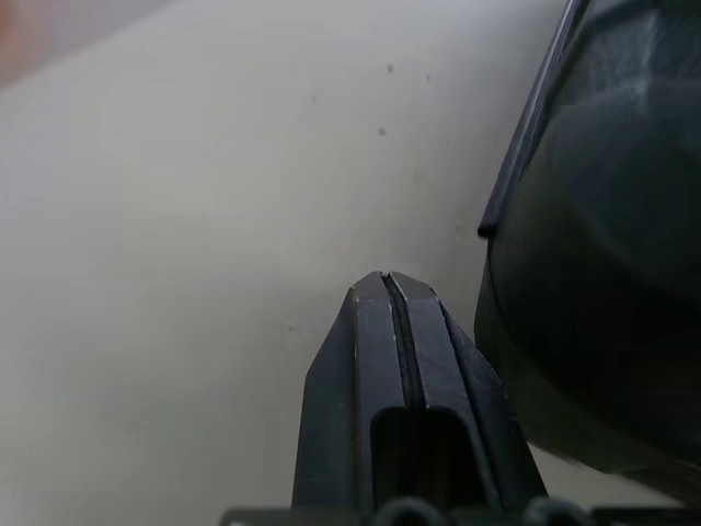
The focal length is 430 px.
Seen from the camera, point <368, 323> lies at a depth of 70 mm.
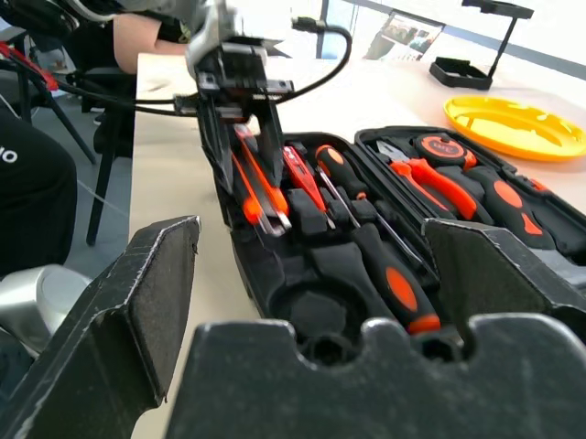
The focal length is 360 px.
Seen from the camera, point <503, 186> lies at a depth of 323 mm.
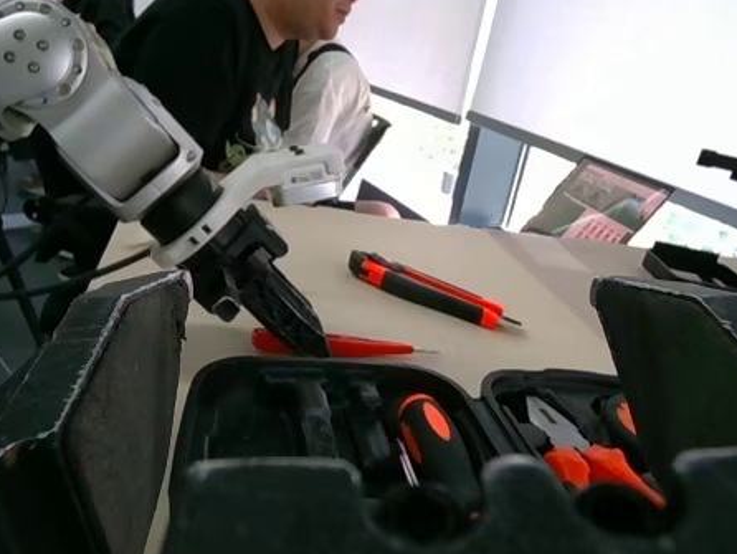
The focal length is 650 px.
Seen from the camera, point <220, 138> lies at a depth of 989 mm.
